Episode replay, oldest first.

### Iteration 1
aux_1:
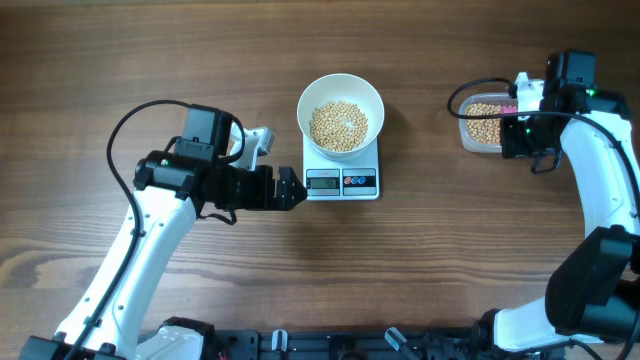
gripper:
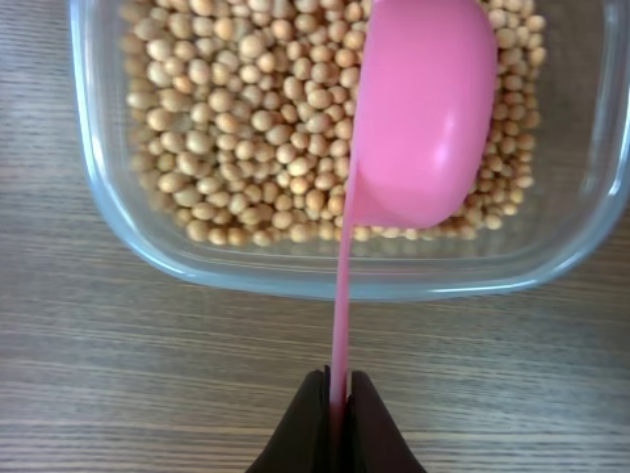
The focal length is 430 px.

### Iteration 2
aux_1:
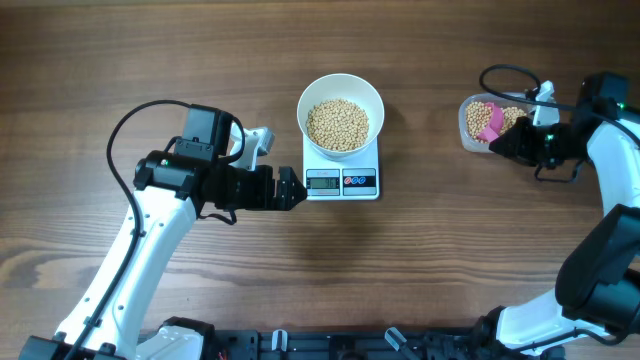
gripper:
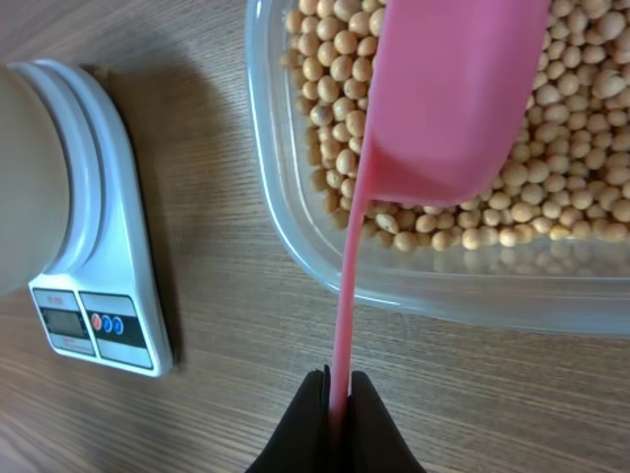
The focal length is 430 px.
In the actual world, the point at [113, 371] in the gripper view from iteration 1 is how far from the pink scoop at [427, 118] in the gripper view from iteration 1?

Taking depth into account, the point at [113, 371] in the gripper view from iteration 1 and the pink scoop at [427, 118] in the gripper view from iteration 1 are 20 centimetres apart.

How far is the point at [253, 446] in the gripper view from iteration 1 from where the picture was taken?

The z-distance from the camera to the point at [253, 446] in the gripper view from iteration 1 is 22 centimetres.

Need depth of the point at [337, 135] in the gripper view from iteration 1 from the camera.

The distance from the camera to the point at [337, 135] in the gripper view from iteration 1 is 15 centimetres.

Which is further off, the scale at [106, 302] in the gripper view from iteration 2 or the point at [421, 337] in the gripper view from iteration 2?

Of the scale at [106, 302] in the gripper view from iteration 2 and the point at [421, 337] in the gripper view from iteration 2, the one sitting further away is the scale at [106, 302] in the gripper view from iteration 2.

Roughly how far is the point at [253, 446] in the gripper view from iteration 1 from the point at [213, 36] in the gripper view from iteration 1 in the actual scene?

The vector from the point at [253, 446] in the gripper view from iteration 1 to the point at [213, 36] in the gripper view from iteration 1 has a length of 19 centimetres.

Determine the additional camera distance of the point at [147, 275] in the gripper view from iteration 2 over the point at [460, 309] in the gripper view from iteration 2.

The point at [147, 275] in the gripper view from iteration 2 is more remote from the camera than the point at [460, 309] in the gripper view from iteration 2 by 17 centimetres.

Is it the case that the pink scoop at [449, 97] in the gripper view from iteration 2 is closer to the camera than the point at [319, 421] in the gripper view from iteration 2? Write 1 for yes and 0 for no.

0

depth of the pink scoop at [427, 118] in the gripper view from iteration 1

The depth at the pink scoop at [427, 118] in the gripper view from iteration 1 is 10 centimetres.

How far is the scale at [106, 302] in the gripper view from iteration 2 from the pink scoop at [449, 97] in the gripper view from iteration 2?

distance from the scale at [106, 302] in the gripper view from iteration 2 to the pink scoop at [449, 97] in the gripper view from iteration 2 is roughly 28 centimetres

